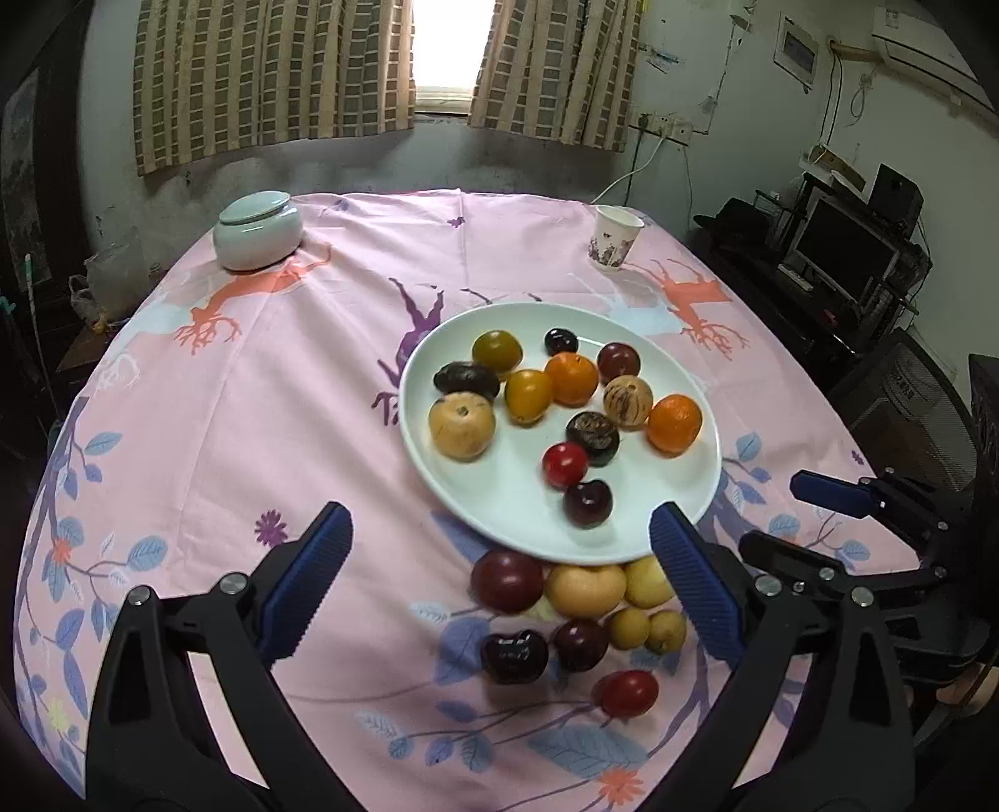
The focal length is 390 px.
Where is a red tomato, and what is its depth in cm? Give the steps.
Pixel: (563, 463)
Opposite edges: (543, 473), (586, 455)
Apparent size = √((586 − 543)² + (473 − 455)²) = 47 px
Actual size ≈ 3.1 cm
Depth = focal length × actual size / apparent size = 390 × 3.1 / 47 = 25.7 cm
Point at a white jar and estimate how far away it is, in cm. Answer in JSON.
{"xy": [258, 229], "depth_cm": 39.5}
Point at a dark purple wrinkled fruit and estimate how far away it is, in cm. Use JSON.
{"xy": [511, 658], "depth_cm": 16.4}
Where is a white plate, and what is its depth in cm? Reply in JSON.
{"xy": [501, 495], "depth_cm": 25.2}
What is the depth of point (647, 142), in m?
1.019
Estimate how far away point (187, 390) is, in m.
0.271
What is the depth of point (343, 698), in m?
0.148
